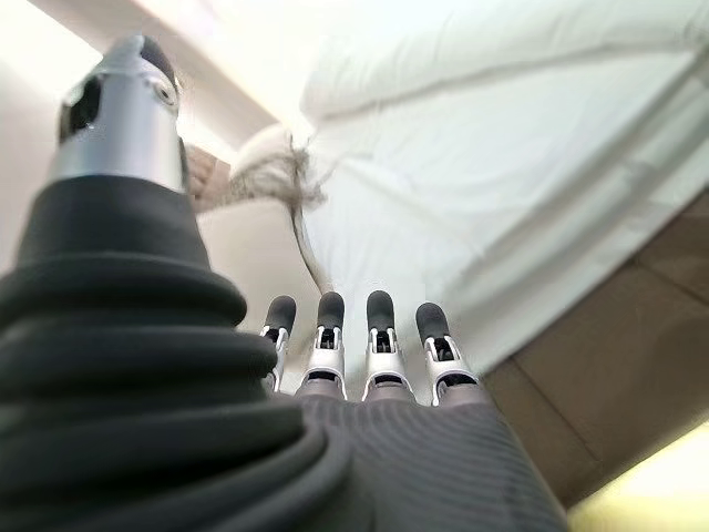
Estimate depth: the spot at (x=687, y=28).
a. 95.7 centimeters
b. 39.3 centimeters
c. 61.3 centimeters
b.
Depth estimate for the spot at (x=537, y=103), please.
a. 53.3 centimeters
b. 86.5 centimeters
a.
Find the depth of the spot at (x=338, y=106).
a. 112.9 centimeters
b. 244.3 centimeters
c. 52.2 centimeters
a.
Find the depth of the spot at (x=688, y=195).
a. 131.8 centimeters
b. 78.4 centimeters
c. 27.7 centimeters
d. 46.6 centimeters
d.
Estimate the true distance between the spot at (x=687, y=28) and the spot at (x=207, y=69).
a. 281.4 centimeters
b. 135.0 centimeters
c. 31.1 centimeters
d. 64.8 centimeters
a.
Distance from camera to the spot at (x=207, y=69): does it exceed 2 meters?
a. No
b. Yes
b.
